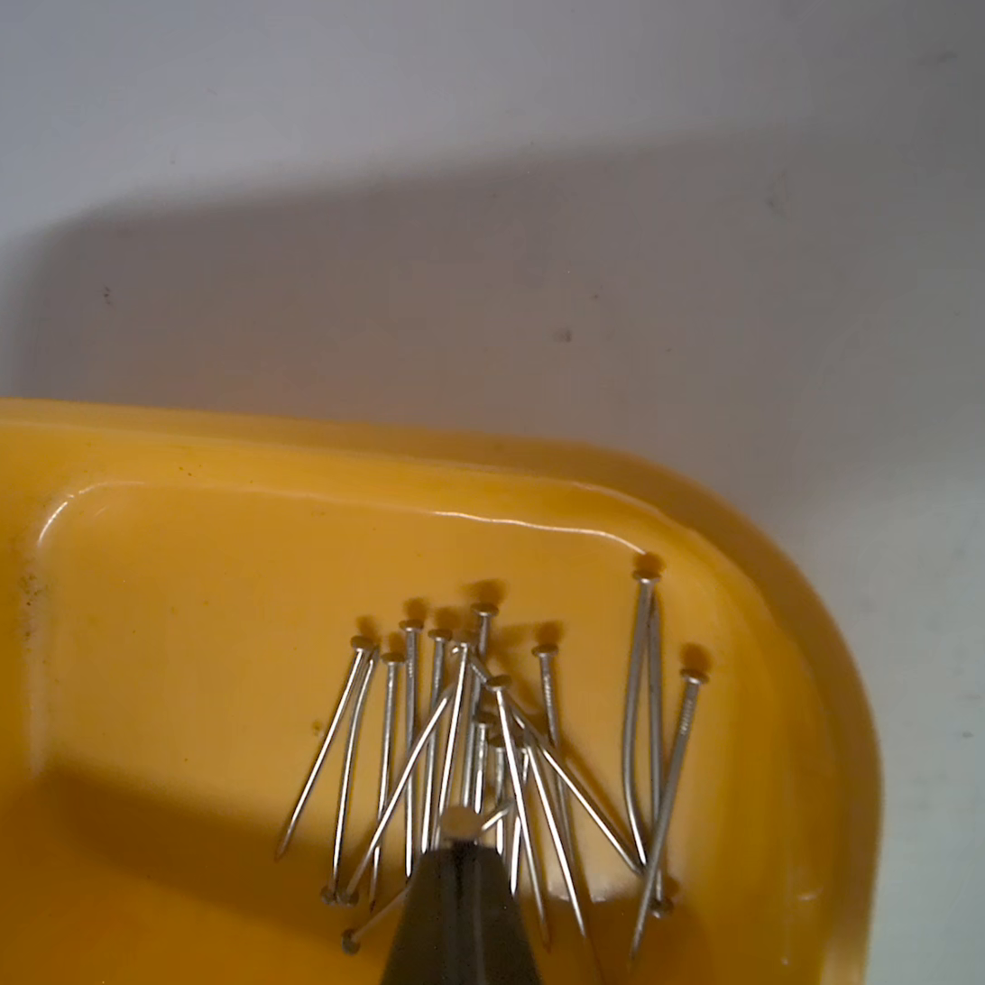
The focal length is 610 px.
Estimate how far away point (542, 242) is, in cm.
15.5
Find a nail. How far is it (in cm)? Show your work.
Pixel: (693, 678)
Edges: (632, 933), (696, 670)
Size in the image = √((696 - 632)² + (933 - 670)²) = 271 px
Actual size ≈ 6.8 cm
Distance = focal length × actual size / size in the image = 610 × 6.8 / 271 = 15.3 cm
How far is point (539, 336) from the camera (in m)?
0.157
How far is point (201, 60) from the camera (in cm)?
17.9
